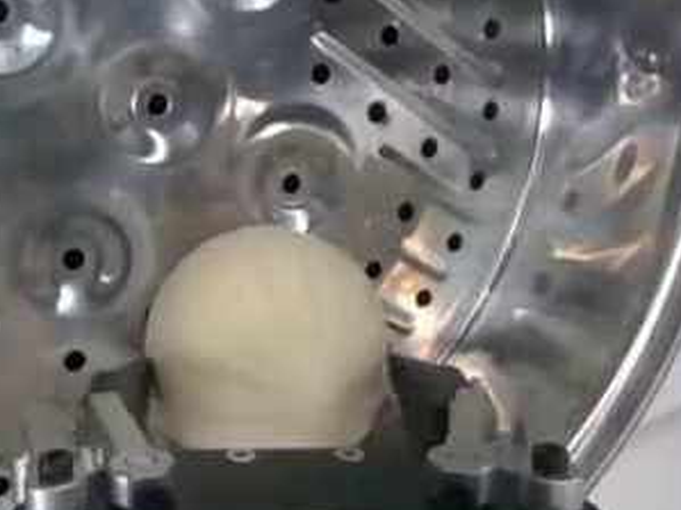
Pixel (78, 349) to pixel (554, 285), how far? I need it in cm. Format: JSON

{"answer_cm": 15.7}

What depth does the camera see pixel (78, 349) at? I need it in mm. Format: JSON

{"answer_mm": 223}

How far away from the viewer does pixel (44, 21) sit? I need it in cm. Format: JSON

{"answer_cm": 19.2}

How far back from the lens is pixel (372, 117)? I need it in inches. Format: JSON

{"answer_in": 9.9}

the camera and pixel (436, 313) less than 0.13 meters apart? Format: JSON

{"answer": false}

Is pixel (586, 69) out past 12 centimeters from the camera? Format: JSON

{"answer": true}

